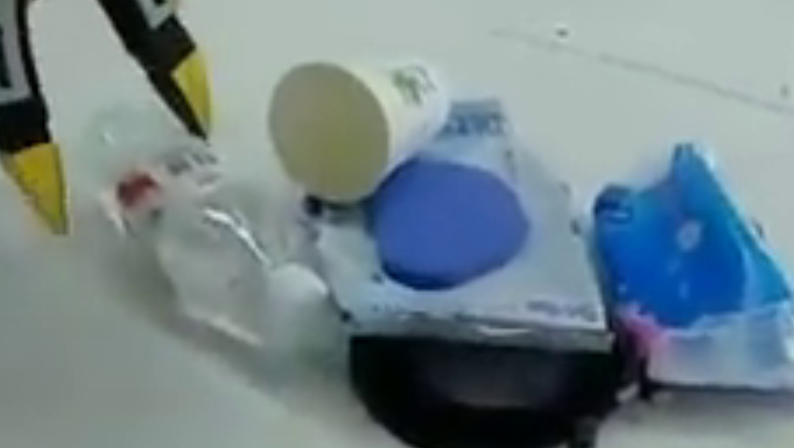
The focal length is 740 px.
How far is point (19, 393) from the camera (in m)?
0.287
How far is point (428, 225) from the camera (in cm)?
33.9
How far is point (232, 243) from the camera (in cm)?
30.9
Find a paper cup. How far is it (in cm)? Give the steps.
Pixel: (348, 127)
Endpoints: (360, 64), (360, 197)
Size in pixels = 197 - 64 = 133 px
Physical size ≈ 6.5 cm
Distance = focal length * physical size / size in pixels = 740 * 6.5 / 133 = 36.2 cm
